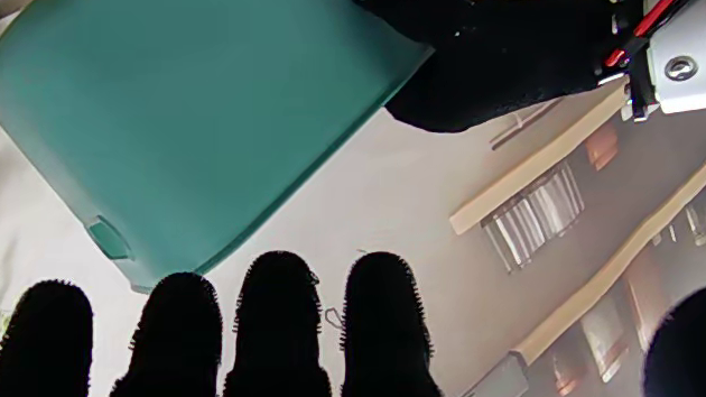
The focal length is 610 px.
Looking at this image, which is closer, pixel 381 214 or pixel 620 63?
pixel 620 63

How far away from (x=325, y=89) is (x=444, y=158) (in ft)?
1.63

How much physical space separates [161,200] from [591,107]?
0.79 metres

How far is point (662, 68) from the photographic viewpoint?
303 millimetres

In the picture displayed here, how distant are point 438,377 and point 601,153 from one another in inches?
16.42

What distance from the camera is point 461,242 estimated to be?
81.1 cm

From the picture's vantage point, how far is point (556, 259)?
0.90 metres

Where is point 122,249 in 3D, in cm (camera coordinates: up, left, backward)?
(-2.6, 11.8, -29.9)

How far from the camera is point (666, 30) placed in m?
0.30

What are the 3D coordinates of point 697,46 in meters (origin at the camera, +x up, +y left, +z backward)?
(0.063, -0.145, -0.292)

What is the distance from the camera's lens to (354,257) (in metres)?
0.74

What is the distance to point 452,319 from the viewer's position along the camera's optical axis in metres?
0.80

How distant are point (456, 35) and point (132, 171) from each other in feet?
0.58

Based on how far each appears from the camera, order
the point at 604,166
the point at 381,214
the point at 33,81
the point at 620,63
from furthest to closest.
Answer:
the point at 604,166, the point at 381,214, the point at 620,63, the point at 33,81

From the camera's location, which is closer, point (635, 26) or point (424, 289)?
point (635, 26)

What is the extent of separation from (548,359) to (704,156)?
1.561 ft

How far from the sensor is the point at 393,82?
34.7 centimetres

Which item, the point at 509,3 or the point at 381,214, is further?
the point at 381,214

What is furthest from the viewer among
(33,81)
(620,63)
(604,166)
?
(604,166)

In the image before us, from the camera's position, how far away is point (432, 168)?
795 mm

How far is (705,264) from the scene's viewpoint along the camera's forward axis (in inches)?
43.64

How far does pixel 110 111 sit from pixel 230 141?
0.187 ft

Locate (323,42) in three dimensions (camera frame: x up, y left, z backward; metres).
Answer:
(0.080, 0.017, -0.328)
